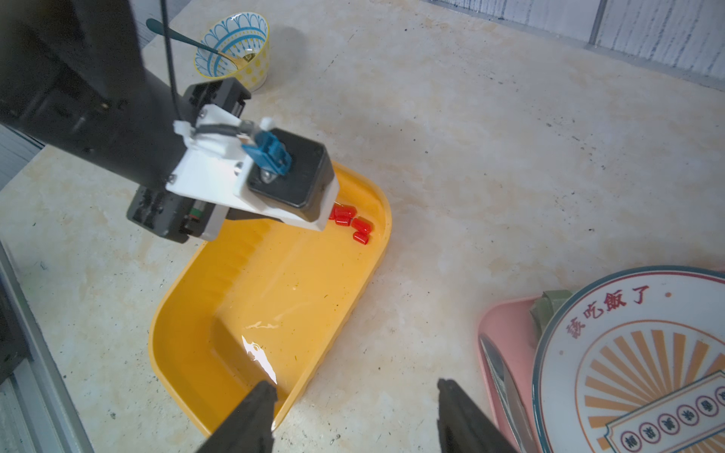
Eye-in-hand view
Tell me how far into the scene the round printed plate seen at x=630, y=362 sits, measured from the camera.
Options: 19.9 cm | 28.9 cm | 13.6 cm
19.9 cm
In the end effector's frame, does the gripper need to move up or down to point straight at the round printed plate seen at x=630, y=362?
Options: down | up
down
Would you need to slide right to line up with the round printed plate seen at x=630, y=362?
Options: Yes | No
Yes
